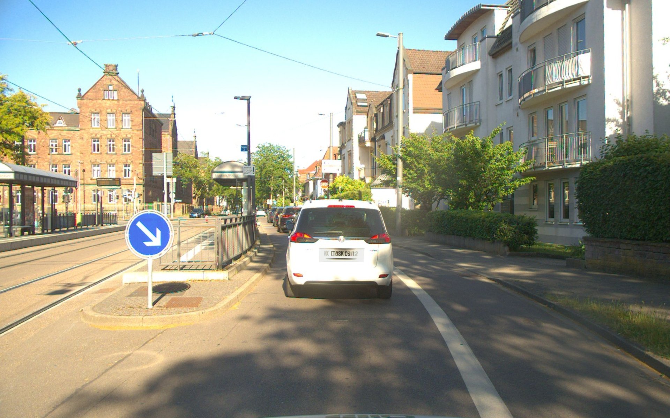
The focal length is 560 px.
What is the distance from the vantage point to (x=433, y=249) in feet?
64.6

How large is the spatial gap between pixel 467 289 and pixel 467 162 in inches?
530

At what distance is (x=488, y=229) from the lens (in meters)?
18.2

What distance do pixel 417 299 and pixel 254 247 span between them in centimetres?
811

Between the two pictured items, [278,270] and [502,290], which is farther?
[278,270]

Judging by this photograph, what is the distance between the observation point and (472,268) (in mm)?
14272

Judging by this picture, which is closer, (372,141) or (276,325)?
(276,325)

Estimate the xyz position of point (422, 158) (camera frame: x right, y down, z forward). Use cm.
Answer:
(412, -224, 2823)

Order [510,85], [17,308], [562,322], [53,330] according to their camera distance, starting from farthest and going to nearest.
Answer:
[510,85] → [17,308] → [562,322] → [53,330]

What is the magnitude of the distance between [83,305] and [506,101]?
22.9 metres

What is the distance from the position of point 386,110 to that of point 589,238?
41895 mm

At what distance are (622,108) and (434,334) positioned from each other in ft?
49.9

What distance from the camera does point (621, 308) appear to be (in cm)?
713

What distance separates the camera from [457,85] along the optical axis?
107 ft

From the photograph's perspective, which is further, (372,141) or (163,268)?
(372,141)

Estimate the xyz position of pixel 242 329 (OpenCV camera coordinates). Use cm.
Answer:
(-124, 150, 715)

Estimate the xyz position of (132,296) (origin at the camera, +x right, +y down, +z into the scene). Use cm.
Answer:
(-300, 125, 815)

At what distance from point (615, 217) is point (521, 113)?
1378 centimetres

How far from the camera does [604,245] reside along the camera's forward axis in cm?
1239

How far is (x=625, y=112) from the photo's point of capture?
745 inches

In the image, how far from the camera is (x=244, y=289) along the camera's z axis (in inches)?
381

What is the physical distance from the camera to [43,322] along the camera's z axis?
7.65 meters

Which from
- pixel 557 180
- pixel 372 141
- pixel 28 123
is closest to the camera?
pixel 557 180
